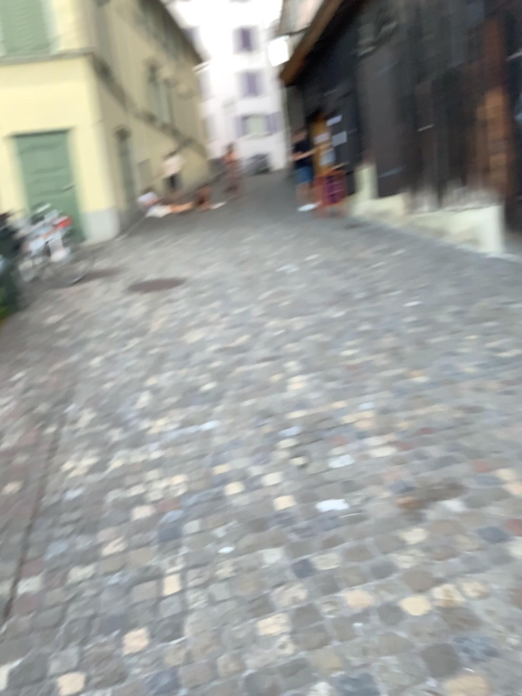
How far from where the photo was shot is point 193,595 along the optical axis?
191 cm

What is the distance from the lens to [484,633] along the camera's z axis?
161 cm

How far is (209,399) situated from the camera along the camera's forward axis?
3.54 meters

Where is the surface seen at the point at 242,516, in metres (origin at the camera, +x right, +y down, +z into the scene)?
(-0.07, 0.70, 2.31)

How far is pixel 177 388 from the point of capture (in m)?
3.78

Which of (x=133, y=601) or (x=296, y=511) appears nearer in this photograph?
(x=133, y=601)

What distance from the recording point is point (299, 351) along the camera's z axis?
4.25m

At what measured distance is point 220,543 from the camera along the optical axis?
2.16 m

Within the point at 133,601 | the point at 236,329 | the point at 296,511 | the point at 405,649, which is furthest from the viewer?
the point at 236,329

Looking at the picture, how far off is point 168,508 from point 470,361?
7.06 ft

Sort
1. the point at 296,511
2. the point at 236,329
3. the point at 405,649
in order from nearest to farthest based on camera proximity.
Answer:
the point at 405,649 → the point at 296,511 → the point at 236,329

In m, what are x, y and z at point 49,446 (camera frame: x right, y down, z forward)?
(-1.15, 0.57, 3.19)

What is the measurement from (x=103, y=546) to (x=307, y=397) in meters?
1.53

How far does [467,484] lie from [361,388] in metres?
1.16

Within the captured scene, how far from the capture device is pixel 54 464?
2957mm

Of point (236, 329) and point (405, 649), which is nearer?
point (405, 649)

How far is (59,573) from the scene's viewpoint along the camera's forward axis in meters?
2.12

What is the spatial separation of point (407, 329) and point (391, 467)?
2098 millimetres

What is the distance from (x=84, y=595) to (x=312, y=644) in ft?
2.68

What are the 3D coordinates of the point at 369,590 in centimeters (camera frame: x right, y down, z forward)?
(34, 78, 183)

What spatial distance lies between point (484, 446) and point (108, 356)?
9.92 ft

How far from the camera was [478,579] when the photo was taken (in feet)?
5.96

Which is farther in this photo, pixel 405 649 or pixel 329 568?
pixel 329 568
